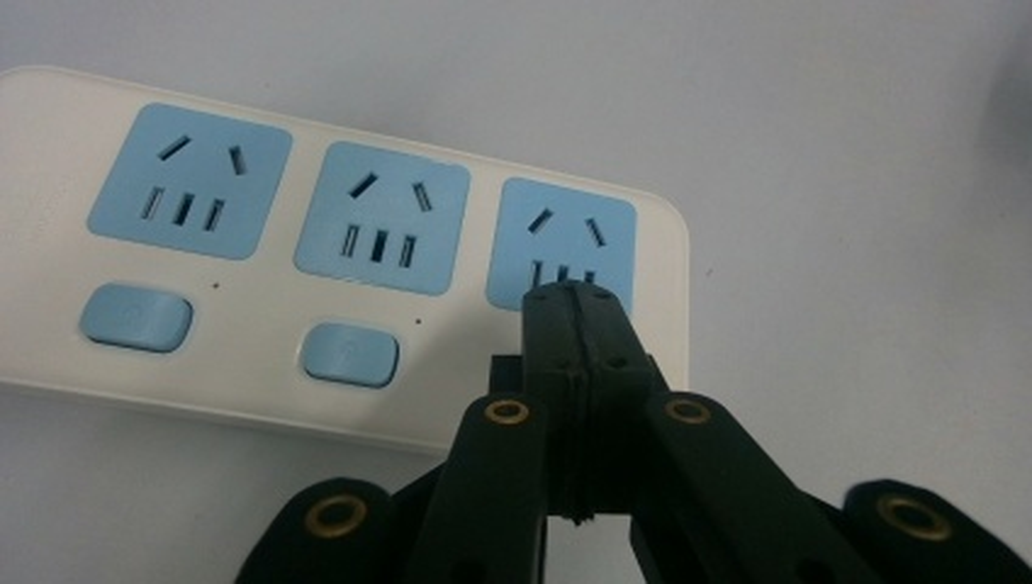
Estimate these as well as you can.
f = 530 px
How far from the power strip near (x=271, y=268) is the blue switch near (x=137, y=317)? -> 3 cm
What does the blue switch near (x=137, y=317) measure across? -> 1 cm
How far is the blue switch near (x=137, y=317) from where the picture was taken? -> 10 cm
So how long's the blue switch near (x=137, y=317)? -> 2 cm
